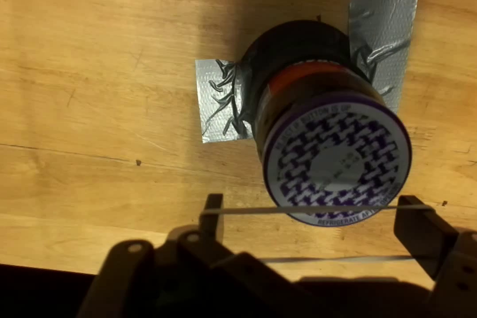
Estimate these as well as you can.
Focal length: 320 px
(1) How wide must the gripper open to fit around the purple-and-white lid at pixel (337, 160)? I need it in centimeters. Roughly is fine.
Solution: approx. 6 centimeters
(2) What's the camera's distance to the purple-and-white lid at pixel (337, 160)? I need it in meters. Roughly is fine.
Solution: approx. 0.14 meters
